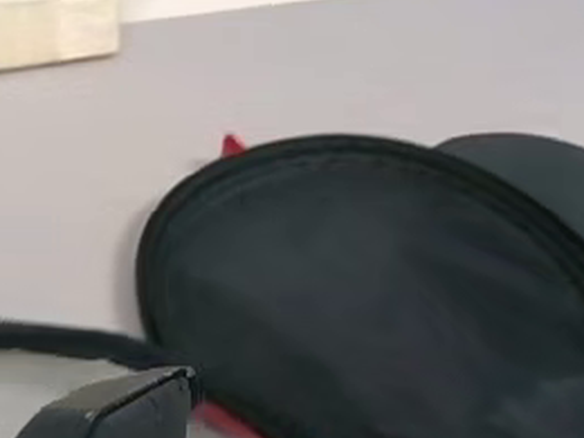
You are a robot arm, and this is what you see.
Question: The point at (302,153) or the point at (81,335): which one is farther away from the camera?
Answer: The point at (302,153).

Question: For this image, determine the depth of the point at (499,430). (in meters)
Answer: Roughly 0.267 m.

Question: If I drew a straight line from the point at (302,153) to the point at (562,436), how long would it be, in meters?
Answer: Roughly 0.165 m.

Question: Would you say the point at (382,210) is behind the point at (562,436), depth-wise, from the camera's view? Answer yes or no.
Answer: Yes.

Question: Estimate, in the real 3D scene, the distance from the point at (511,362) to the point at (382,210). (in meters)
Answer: Roughly 0.090 m.

